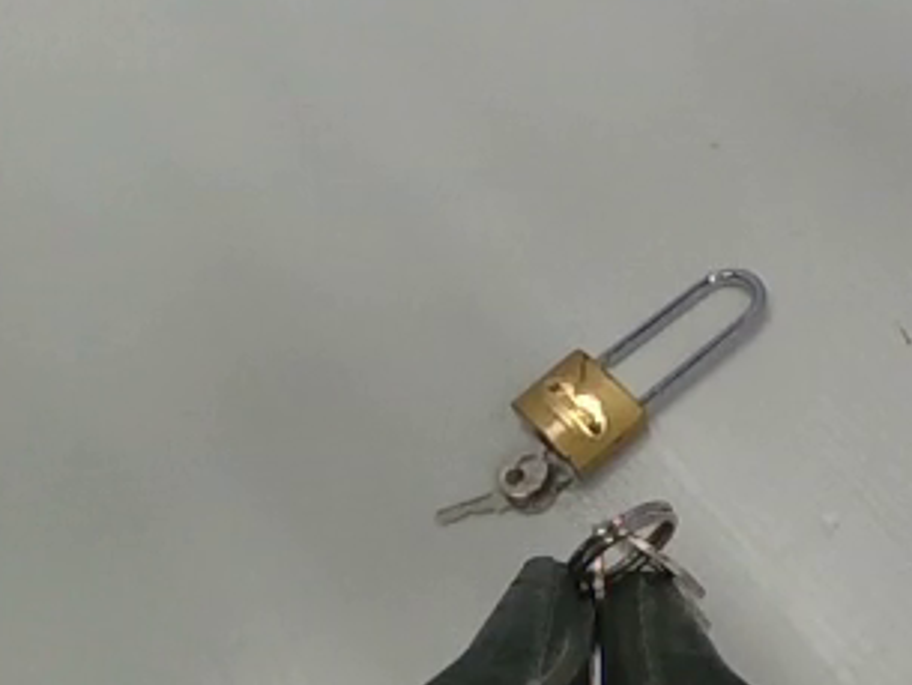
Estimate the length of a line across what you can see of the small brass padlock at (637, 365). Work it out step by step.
Physical size ≈ 11.5 cm
Edges: (449, 523), (750, 272)
Apparent size = sqrt((750 - 449)^2 + (523 - 272)^2) = 392 px
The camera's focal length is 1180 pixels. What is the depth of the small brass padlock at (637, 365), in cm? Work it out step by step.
Distance from the camera = focal length * physical size / apparent size = 1180 * 11.5 / 392 = 34.6 cm
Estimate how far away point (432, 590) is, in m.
0.321
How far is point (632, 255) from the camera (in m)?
0.359
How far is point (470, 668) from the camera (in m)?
0.103
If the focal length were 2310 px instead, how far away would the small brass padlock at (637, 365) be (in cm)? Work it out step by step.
Distance from the camera = focal length * physical size / apparent size = 2310 * 11.5 / 392 = 67.8 cm
